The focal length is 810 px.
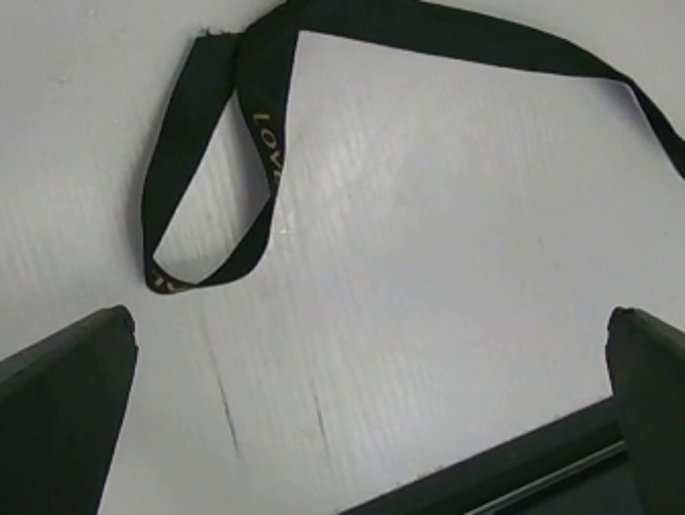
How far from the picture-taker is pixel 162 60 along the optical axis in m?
0.34

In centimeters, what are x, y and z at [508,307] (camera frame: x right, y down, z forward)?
(8.6, 2.6, 41.1)

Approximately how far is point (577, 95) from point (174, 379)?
253mm

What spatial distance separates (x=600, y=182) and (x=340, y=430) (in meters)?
0.19

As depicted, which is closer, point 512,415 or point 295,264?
point 295,264

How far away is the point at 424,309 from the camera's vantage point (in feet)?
1.29

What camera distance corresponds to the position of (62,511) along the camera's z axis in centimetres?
11.9

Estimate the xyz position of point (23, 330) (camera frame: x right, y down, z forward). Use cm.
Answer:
(-12.5, 2.8, 32.1)

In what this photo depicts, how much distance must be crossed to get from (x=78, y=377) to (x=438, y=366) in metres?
0.29

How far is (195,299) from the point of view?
0.35 metres

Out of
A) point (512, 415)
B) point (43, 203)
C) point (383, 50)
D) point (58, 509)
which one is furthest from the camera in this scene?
point (512, 415)

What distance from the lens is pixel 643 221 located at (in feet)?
1.46

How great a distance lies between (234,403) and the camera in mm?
356

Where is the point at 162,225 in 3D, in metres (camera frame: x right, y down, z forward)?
(-0.074, -0.013, 0.337)

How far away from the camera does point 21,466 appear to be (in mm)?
106

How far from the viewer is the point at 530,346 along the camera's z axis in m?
0.42

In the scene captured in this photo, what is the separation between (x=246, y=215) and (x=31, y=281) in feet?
0.30

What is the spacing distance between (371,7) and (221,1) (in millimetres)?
69

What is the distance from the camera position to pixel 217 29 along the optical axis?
1.133 ft

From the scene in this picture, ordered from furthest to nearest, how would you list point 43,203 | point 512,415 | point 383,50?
point 512,415 → point 383,50 → point 43,203

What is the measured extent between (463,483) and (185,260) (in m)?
0.18

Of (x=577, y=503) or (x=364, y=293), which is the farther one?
(x=577, y=503)

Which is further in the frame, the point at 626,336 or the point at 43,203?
the point at 43,203
